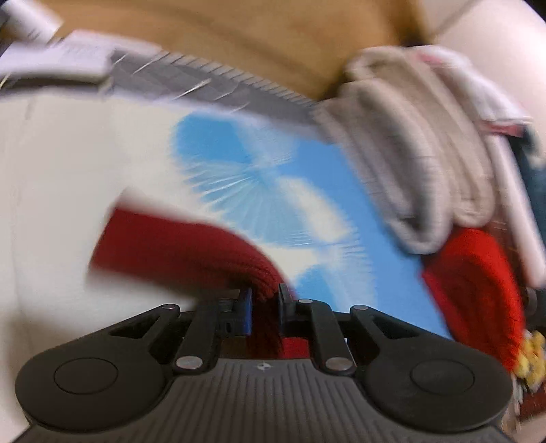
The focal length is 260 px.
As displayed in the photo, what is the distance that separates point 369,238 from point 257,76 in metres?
0.494

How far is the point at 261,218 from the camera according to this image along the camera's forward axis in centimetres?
32.7

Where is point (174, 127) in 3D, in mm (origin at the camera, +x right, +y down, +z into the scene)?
(-128, -138, 316)

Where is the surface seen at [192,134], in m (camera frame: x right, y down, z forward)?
(-0.105, -0.133, 0.333)

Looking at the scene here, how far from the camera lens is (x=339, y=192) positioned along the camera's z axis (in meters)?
0.526

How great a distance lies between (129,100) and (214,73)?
264mm

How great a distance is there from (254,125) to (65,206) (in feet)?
1.204

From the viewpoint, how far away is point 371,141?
64.7 centimetres

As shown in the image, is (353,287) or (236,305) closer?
(236,305)

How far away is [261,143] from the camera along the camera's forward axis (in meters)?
0.436

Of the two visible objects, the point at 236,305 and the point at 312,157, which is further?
the point at 312,157

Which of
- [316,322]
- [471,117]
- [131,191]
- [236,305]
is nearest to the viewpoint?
[316,322]

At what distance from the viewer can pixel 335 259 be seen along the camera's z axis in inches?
15.01

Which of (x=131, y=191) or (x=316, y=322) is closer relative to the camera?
(x=316, y=322)

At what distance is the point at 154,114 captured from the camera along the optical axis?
0.306 m

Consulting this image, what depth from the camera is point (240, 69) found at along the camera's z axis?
1.777ft

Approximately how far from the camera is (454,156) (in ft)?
1.760

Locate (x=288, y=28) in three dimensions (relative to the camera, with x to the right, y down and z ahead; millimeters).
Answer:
(51, -480, 470)

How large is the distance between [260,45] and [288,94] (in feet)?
0.723

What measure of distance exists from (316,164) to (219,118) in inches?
9.24

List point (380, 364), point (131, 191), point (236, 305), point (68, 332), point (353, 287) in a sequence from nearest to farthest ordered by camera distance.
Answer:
point (380, 364) → point (236, 305) → point (68, 332) → point (131, 191) → point (353, 287)

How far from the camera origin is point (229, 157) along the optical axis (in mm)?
355

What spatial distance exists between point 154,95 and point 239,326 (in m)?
0.372
